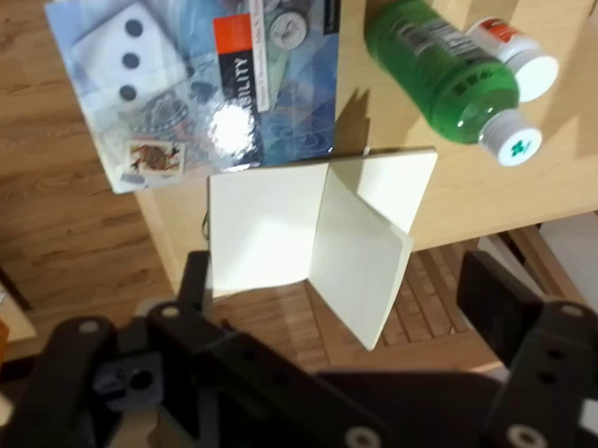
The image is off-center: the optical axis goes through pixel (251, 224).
**Question:** Estimate where the small white bottle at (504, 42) is relative to the camera in 3D, returning x, y, z in cm with axes x right, y down, z forward.
**Answer:** (23.3, -16.7, 42.6)

